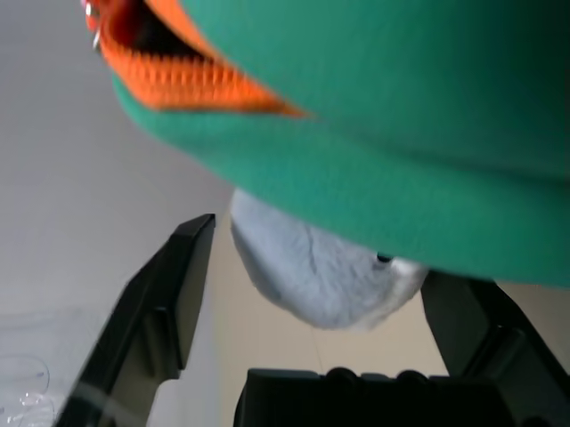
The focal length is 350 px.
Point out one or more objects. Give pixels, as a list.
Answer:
- pale grey fuzzy ball [295,276]
- orange zipper [195,85]

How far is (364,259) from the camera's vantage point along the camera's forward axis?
0.325 feet
